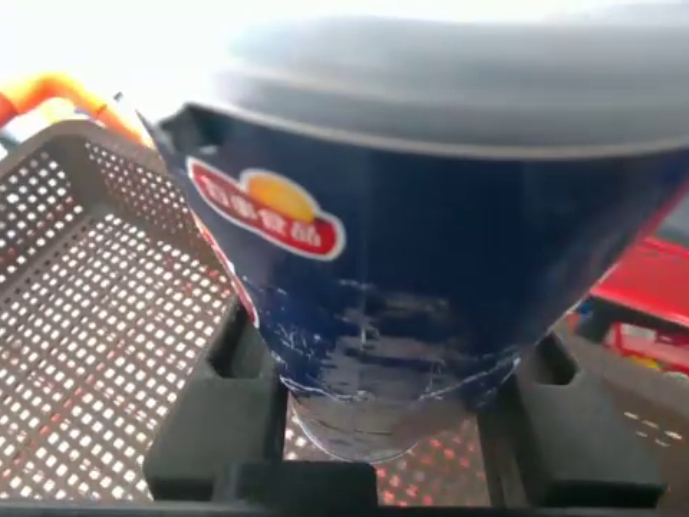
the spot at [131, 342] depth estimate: 35 cm.
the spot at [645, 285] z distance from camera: 25 cm.
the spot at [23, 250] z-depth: 38 cm.
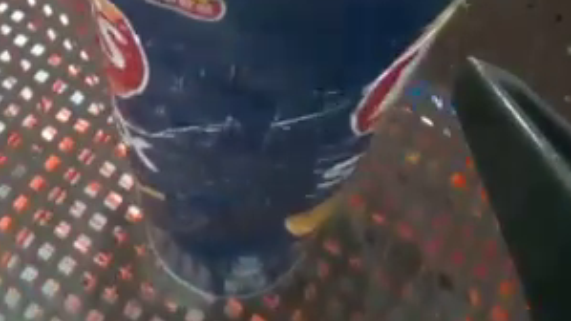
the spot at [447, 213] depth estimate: 28 cm.
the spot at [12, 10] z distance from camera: 29 cm.
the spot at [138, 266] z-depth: 25 cm.
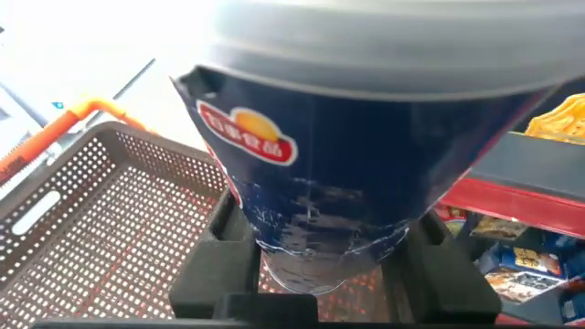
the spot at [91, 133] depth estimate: 49 cm.
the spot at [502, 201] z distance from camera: 34 cm.
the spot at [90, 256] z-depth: 43 cm.
